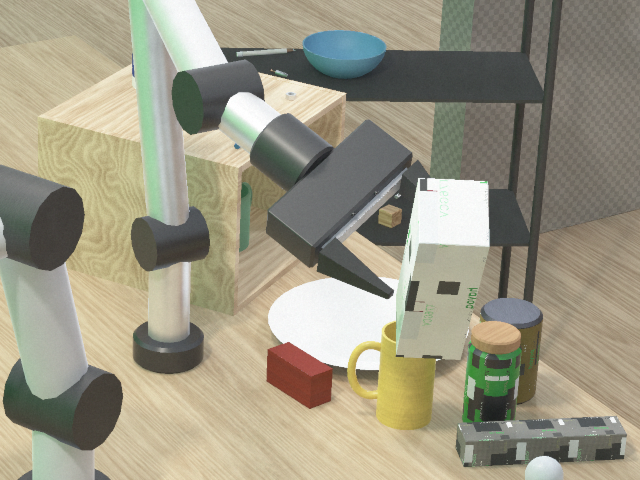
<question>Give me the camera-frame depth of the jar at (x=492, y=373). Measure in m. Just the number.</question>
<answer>2.49</answer>
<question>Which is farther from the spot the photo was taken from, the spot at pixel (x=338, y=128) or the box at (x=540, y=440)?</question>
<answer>spot at pixel (x=338, y=128)</answer>
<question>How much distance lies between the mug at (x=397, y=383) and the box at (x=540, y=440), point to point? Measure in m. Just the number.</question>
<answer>0.18</answer>
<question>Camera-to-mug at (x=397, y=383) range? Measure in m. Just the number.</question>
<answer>2.51</answer>
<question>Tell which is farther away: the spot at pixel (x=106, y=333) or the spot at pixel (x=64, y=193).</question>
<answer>spot at pixel (x=106, y=333)</answer>
